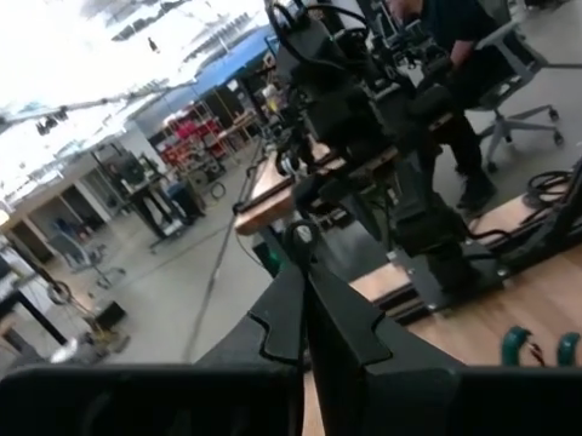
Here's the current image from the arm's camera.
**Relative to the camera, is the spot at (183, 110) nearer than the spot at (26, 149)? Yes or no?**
no

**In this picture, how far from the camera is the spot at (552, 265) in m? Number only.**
0.57

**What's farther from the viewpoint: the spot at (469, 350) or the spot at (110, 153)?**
spot at (110, 153)

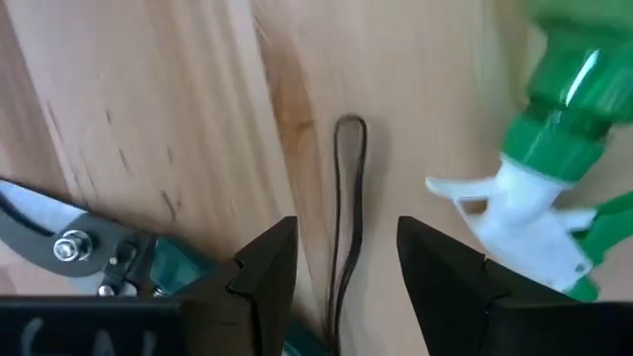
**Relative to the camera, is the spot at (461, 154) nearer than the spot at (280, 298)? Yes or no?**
no

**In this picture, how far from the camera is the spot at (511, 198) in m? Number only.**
0.12

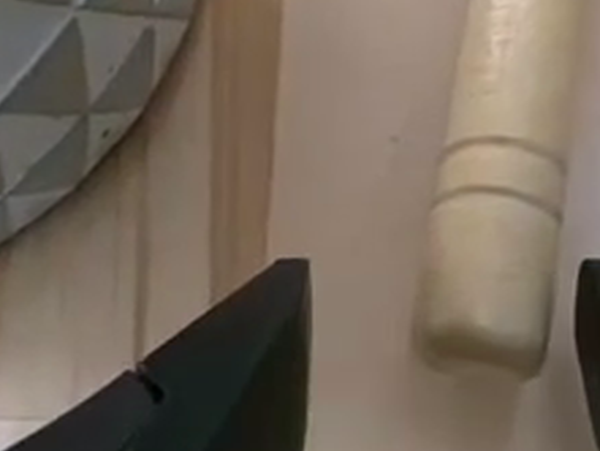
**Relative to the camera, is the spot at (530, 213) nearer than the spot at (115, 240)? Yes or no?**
yes

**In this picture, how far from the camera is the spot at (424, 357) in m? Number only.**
0.12

